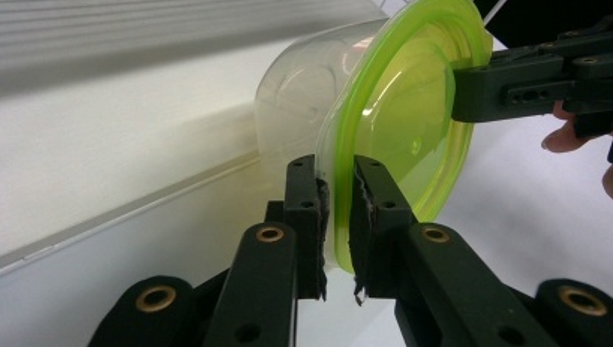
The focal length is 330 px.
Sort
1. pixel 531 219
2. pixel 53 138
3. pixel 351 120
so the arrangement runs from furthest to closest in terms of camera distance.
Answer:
pixel 531 219
pixel 53 138
pixel 351 120

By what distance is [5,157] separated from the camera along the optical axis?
13.9 cm

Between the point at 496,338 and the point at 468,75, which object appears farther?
the point at 468,75

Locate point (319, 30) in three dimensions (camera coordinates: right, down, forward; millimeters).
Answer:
(11, -123, 279)

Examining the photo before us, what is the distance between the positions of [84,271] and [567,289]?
6.51 inches

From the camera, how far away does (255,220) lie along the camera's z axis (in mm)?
179

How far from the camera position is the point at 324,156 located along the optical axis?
10.2 cm

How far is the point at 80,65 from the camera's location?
6.97 inches

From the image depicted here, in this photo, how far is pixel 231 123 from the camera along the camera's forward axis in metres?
0.19

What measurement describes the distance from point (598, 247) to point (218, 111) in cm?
31.8

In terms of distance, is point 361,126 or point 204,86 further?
point 204,86

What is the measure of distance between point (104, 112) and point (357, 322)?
0.17 metres

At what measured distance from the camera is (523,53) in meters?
0.15

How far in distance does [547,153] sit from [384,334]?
0.902ft

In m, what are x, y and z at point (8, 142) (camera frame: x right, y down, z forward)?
(-0.133, -0.014, 0.142)

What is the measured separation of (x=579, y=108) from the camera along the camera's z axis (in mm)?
130

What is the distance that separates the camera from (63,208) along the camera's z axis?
5.37 inches
